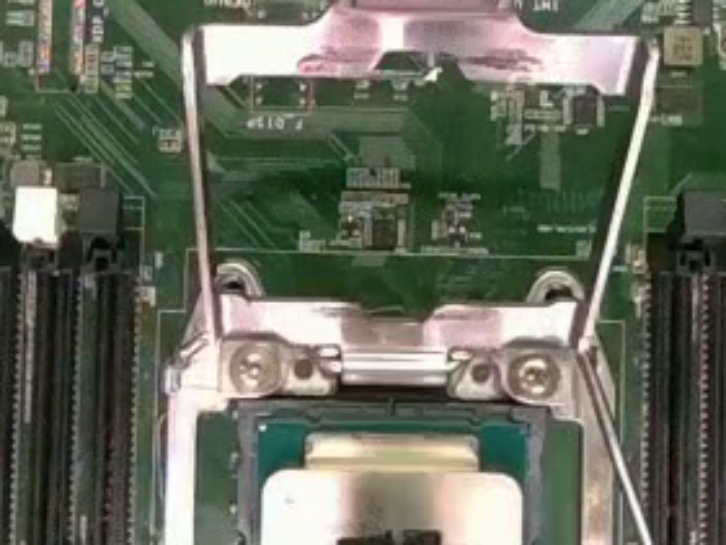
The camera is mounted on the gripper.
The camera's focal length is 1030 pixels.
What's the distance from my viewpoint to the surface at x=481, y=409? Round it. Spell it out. Seven inches.
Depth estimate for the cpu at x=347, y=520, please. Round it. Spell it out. Seven inches.
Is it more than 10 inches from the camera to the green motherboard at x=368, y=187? No.
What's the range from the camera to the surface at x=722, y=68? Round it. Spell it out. Seven inches.
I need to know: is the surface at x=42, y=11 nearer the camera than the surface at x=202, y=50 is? No.
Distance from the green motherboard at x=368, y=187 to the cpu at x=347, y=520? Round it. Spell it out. Two inches.
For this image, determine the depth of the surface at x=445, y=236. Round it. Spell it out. Seven inches.
